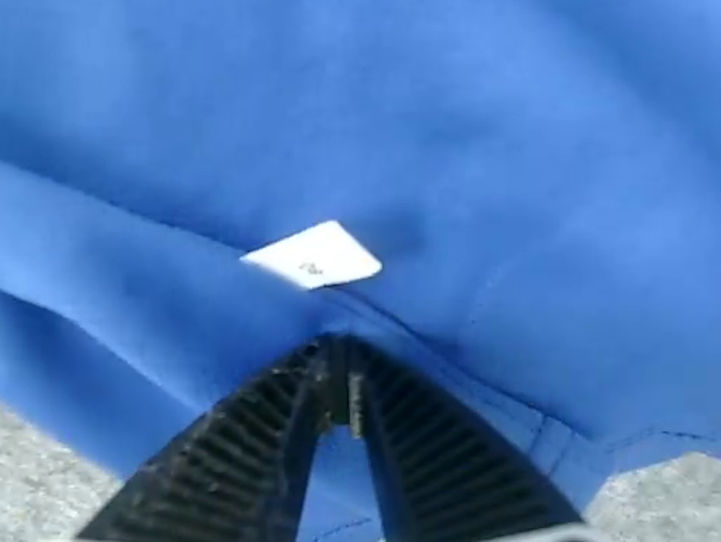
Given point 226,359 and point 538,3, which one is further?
point 226,359

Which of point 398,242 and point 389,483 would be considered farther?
point 398,242

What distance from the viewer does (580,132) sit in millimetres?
106

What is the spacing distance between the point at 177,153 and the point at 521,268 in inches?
2.70

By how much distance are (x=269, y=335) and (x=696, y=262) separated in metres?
0.085

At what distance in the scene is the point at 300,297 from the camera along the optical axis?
0.133 metres

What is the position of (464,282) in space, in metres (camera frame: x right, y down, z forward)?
(0.021, 0.002, 0.125)

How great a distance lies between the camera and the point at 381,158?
115mm

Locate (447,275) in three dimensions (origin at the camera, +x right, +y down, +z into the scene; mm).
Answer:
(17, 1, 125)

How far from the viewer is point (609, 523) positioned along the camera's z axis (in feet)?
0.535

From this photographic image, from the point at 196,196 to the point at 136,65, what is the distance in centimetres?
2.6

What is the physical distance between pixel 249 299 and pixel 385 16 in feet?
0.207

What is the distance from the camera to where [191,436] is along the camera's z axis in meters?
0.101

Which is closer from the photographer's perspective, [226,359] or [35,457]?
[226,359]

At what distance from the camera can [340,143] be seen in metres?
0.115

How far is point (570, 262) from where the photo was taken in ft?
0.387

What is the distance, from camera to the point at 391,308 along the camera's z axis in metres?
0.131

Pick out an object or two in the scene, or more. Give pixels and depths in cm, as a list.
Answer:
- blue shirt (506, 107): 10.6 cm
- small white tag (312, 258): 12.8 cm
